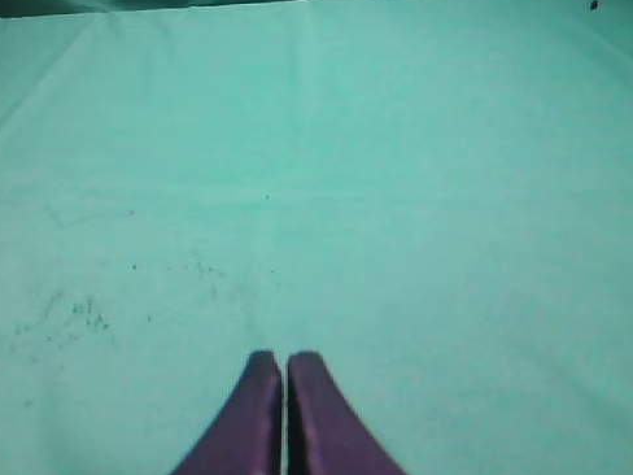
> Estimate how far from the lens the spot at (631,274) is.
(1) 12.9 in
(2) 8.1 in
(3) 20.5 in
1
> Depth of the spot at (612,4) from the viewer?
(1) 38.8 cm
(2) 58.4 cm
2
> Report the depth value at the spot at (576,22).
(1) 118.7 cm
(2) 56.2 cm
2
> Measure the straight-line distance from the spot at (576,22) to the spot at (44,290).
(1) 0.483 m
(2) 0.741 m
1
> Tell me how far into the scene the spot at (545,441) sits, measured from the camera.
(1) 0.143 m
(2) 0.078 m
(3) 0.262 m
3
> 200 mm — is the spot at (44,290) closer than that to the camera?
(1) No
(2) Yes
1
